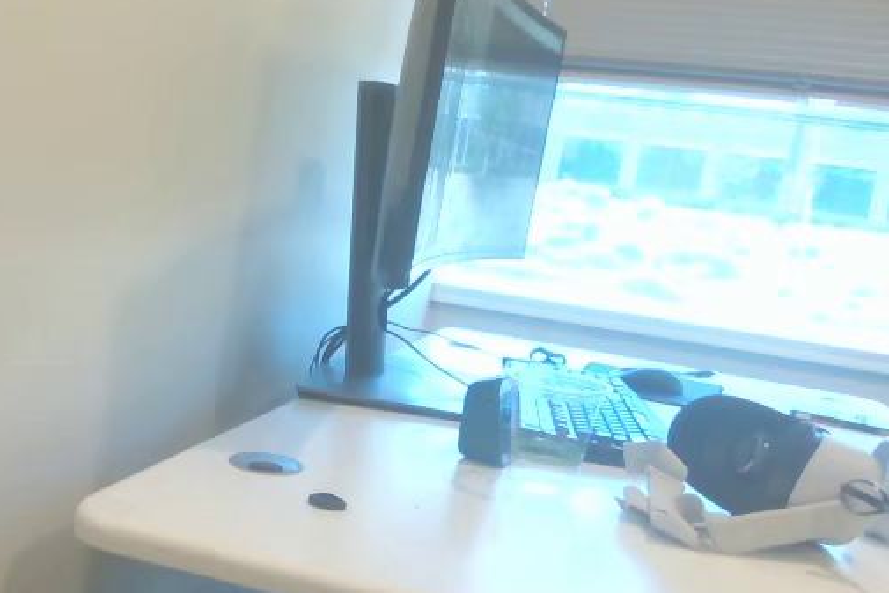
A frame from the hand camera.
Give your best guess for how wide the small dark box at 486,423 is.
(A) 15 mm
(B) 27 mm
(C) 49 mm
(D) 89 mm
C
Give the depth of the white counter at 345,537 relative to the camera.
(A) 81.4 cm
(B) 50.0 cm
A
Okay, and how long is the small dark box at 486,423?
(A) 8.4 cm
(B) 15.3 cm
A
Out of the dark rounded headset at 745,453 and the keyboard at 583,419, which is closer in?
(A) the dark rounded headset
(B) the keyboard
A
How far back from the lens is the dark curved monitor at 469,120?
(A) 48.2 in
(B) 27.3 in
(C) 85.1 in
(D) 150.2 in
A
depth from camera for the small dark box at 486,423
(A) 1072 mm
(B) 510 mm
A
